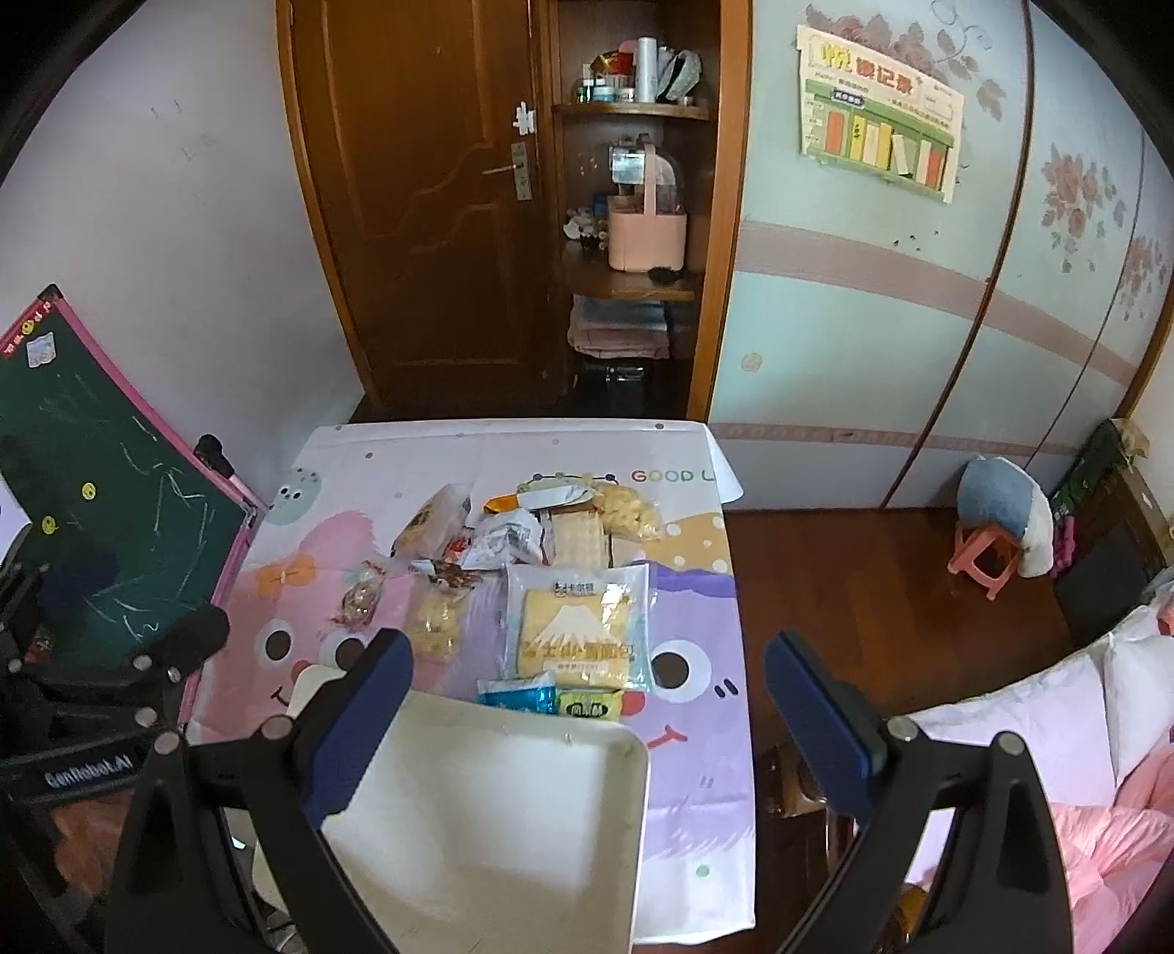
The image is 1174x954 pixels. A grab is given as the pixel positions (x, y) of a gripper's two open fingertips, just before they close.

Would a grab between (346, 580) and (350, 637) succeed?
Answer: No

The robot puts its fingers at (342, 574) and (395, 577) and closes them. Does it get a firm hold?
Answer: No

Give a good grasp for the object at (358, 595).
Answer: [[335, 607], [387, 604]]

